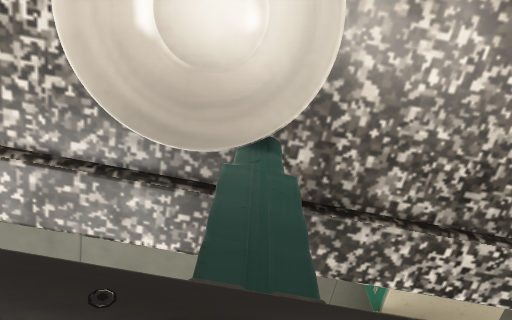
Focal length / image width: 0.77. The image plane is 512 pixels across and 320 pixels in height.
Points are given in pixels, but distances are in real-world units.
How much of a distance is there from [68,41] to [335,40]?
0.113 meters

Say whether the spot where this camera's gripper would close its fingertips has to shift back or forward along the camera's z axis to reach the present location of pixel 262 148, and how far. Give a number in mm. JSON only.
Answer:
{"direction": "back", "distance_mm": 22}

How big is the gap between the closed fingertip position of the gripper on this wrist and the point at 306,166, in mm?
45

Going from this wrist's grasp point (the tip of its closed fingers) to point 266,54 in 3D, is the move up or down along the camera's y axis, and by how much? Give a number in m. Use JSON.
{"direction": "up", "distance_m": 0.053}

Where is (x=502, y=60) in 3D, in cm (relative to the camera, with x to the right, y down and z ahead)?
(13.4, -5.4, 21.5)

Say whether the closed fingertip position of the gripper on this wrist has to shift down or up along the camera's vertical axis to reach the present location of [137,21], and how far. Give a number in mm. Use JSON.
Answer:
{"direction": "up", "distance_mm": 68}

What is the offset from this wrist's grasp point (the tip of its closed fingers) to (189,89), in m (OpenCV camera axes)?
(-0.036, -0.036, 0.003)

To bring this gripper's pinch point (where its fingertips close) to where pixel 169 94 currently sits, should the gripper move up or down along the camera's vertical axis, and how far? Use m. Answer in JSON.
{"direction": "up", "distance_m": 0.033}

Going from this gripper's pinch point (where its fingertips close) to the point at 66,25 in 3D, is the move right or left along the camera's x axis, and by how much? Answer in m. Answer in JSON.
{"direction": "left", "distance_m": 0.081}

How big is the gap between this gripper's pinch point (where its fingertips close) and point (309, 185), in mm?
53

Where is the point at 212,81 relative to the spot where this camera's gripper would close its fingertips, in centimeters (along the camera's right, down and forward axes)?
(-2.4, -4.0, 0.5)

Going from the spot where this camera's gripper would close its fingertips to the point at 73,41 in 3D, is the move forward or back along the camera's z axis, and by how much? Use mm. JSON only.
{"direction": "back", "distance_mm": 37}

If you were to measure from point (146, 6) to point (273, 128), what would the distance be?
0.092 meters

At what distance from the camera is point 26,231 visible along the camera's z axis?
4.421ft

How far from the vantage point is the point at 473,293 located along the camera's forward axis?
0.262 m

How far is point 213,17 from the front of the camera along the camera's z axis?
203 millimetres

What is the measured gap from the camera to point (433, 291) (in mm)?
262

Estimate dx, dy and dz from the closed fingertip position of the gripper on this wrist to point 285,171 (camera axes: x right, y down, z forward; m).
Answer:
(0.018, 0.009, 0.034)

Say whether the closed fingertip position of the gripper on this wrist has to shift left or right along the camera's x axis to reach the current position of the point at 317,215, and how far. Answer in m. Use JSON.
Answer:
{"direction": "right", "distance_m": 0.037}

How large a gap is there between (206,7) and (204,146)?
0.240 feet
